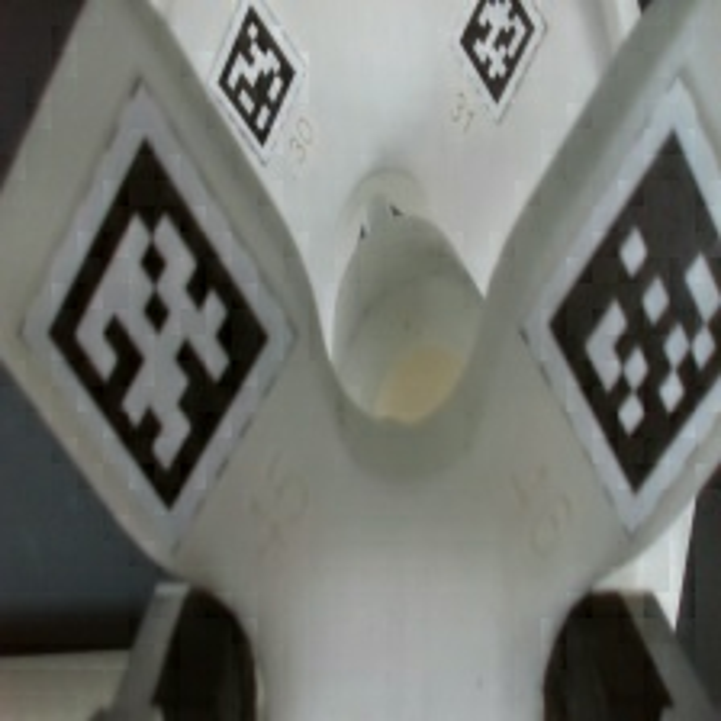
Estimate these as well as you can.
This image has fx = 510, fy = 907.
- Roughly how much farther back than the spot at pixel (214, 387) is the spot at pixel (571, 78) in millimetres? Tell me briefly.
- Roughly 130 mm.
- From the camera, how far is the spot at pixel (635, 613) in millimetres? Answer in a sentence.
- The depth is 75 mm.
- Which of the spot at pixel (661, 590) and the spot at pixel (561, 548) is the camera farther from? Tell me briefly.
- The spot at pixel (661, 590).
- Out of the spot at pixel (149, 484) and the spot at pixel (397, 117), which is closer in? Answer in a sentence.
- The spot at pixel (149, 484) sits closer.
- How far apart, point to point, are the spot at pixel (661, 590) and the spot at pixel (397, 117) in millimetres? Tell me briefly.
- Around 155 mm.
